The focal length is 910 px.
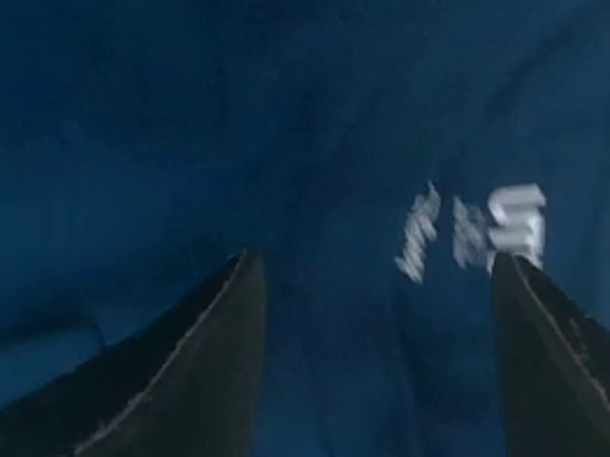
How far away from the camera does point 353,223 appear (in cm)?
20.3

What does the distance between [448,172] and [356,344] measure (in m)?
0.046

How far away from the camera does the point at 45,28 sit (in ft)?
0.615

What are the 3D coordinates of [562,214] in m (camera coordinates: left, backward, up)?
(-0.058, -0.200, 0.003)

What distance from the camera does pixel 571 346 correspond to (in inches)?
3.96

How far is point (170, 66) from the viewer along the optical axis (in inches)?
7.58

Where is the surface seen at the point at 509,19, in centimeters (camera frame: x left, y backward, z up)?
(-4.3, -18.7, 4.4)

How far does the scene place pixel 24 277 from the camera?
0.203 m

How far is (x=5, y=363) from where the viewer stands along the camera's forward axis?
20.5cm

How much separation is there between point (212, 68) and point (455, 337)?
0.082m

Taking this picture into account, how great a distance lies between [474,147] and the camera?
19.7 cm

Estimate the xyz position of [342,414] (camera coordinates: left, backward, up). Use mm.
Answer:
(-9, -214, -43)

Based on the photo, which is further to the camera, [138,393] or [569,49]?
[569,49]

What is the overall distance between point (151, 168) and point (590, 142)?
0.096m

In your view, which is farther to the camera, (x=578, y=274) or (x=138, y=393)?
(x=578, y=274)

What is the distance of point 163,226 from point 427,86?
6.5 cm

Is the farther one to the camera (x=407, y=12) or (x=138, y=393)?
(x=407, y=12)

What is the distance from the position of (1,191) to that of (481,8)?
10.9 centimetres

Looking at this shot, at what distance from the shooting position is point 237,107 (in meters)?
0.196

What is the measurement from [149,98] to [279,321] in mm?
58

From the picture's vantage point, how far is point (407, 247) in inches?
8.01
